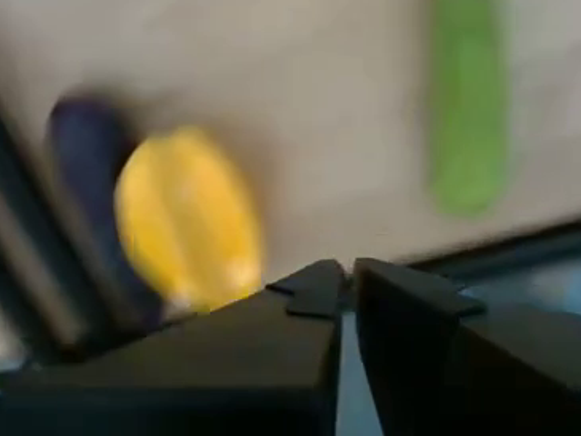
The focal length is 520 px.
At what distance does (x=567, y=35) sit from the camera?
250mm

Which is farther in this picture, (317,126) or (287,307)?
(317,126)

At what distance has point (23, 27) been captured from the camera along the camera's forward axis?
0.28m

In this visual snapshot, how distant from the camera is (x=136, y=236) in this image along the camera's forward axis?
29.8 centimetres

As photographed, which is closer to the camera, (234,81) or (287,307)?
(287,307)

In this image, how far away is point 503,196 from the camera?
297 millimetres

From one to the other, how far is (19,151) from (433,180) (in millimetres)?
250

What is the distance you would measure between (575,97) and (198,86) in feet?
0.66

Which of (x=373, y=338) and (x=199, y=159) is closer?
(x=373, y=338)

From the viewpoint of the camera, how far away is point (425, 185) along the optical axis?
11.84 inches

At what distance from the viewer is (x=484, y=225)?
0.31 meters

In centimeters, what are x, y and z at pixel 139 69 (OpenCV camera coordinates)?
(-8.5, -8.3, 28.5)

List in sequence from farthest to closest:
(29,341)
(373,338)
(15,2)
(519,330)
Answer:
(29,341)
(15,2)
(373,338)
(519,330)

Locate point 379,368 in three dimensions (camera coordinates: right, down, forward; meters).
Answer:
(0.014, 0.023, 0.079)

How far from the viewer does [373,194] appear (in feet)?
1.01

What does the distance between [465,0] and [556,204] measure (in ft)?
0.44

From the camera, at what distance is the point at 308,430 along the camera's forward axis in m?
0.04

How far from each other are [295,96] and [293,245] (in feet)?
0.33

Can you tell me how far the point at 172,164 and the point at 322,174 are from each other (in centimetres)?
8.7

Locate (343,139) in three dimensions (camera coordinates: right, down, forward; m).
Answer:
(0.030, -0.045, 0.292)

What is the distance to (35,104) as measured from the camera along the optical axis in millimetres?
303

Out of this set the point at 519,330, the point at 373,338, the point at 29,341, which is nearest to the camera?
the point at 519,330

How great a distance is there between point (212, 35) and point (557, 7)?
0.17 meters
